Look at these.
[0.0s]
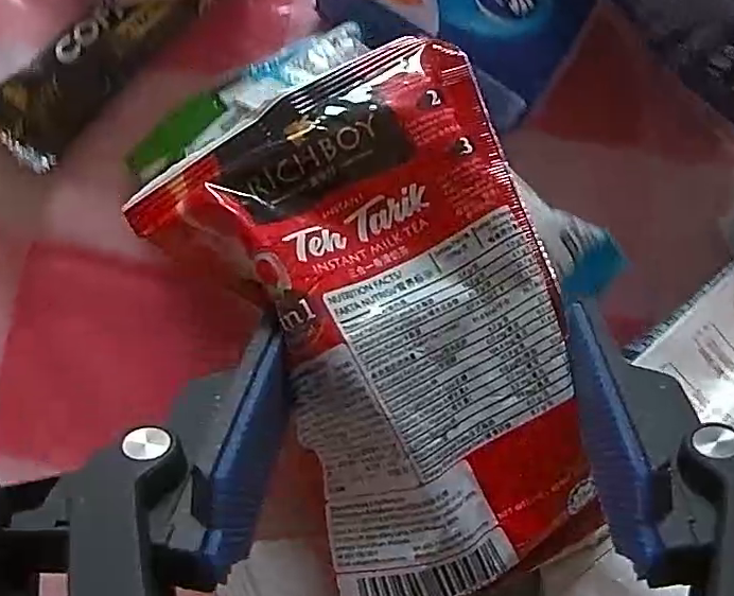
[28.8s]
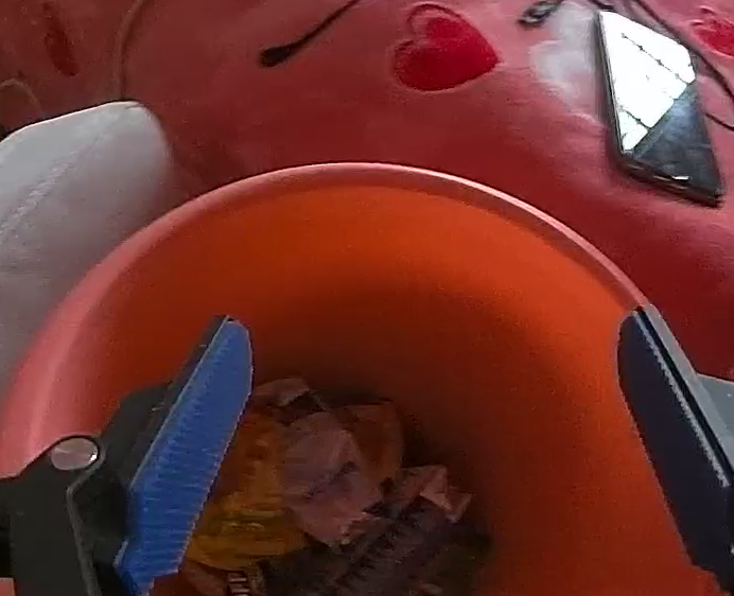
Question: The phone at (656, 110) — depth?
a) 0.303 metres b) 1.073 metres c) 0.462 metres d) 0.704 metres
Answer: a

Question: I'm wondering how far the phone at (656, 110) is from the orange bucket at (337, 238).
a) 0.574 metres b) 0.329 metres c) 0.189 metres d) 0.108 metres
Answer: c

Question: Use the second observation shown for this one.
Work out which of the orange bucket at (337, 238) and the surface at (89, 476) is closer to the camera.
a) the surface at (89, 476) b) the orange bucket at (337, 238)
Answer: a

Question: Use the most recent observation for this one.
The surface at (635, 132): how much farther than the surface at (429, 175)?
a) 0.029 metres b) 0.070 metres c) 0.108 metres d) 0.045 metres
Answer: b

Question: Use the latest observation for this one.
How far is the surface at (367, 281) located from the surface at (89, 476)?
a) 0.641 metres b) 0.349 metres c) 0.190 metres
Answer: c

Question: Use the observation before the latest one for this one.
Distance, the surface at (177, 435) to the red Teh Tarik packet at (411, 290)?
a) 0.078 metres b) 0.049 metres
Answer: b

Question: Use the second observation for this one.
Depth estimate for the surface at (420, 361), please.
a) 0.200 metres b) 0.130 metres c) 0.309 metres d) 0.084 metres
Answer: c

